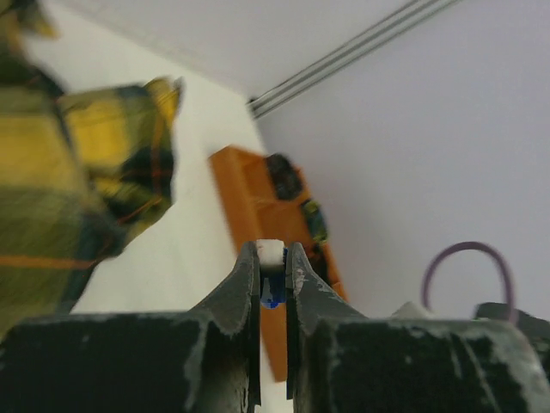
Depth to the point at <504, 171>, please. Approximately 58.8 cm.
I'm wondering how far the point at <370, 34> is from the point at <504, 171>. Approximately 36.1 cm.
depth from camera for the point at <109, 356> Approximately 3.2 cm.
Calculate the distance from the point at <148, 88> to the point at <287, 189>. Approximately 32.1 cm.
what is distance of the point at <370, 34> to the camera Approximately 66.3 cm.
Can you see whether the point at <148, 88> or the point at <98, 43> is farther from the camera? The point at <98, 43>.
What distance separates the point at <98, 43> from the point at <109, 356>? Approximately 48.2 cm.
For the point at <35, 189> and the point at <287, 189>, whose distance to the camera is larger? The point at <287, 189>.
